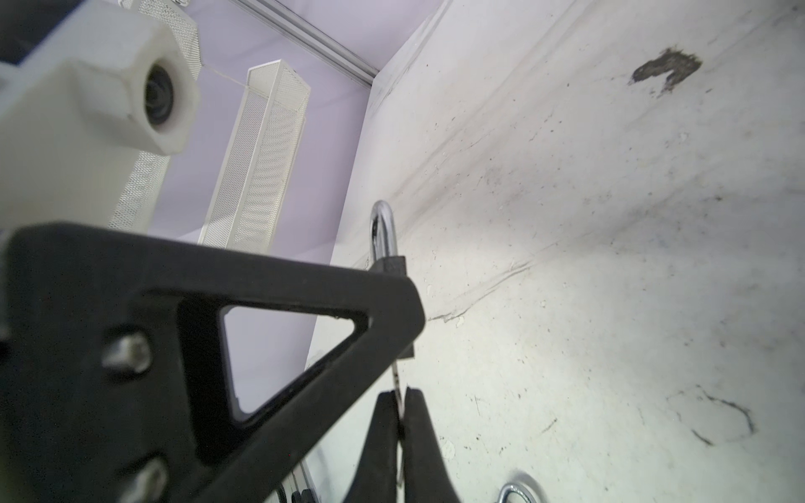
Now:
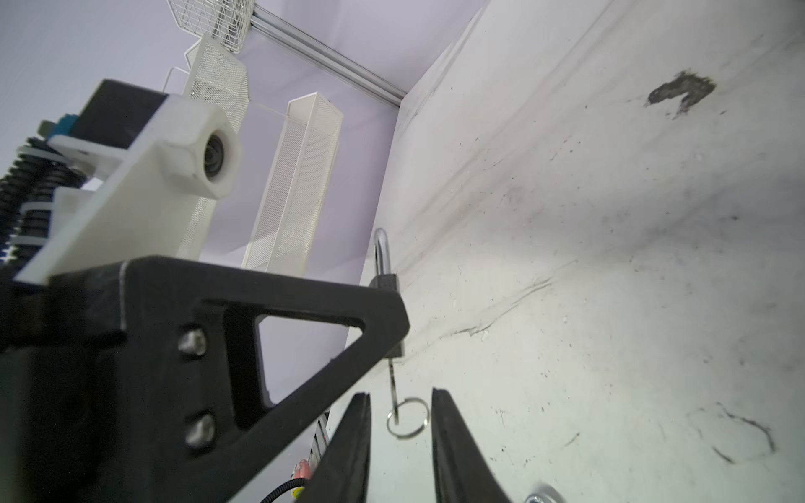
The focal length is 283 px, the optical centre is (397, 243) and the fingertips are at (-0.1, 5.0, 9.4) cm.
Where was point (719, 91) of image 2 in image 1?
[705, 69]
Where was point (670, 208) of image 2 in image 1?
[653, 189]
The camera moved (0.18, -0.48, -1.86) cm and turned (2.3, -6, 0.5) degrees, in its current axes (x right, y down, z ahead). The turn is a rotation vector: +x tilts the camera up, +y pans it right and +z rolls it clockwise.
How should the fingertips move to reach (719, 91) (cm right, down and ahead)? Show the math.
In image 1: (705, 69)
Lens distortion: small
With the camera's turn undone = (705, 69) rotated by (-2.3, 6, -0.5) degrees = (767, 60)
Parallax in x = 767 - 719 = 48 px
Pixels from centre = 767 - 397 = 370 px
Depth = (focal length × move right - pixels from centre × move ahead) / parallax = (283 × 0.18 - 370 × (-1.86)) / 48 = (50.94 - (-688.2)) / 48 = 739.14 / 48 = 15.4 cm
Right of the camera ≈ 17.6 cm
Down from the camera ≈ -7.8 cm
From the fingertips = (right, down, depth) - fingertips = (17.6, -7.8, 15.4) - (-0.1, 5.0, 9.4) = (17.7, -12.8, 6.0) cm
Between the fingers? no
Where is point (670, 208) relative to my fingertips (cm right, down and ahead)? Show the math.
In image 1: (653, 189)
Lens distortion: small
With the camera's turn undone = (653, 189) rotated by (-2.3, 6, -0.5) degrees = (710, 193)
Parallax in x = 710 - 670 = 40 px
Pixels from centre = 710 - 397 = 313 px
Depth = (focal length × move right - pixels from centre × move ahead) / parallax = (283 × 0.18 - 313 × (-1.86)) / 40 = (50.94 - (-582.18)) / 40 = 633.12 / 40 = 15.8 cm
Right of the camera ≈ 15.3 cm
Down from the camera ≈ -1.8 cm
From the fingertips = (right, down, depth) - fingertips = (15.3, -1.8, 15.8) - (-0.1, 5.0, 9.4) = (15.4, -6.8, 6.4) cm
Between the fingers? no
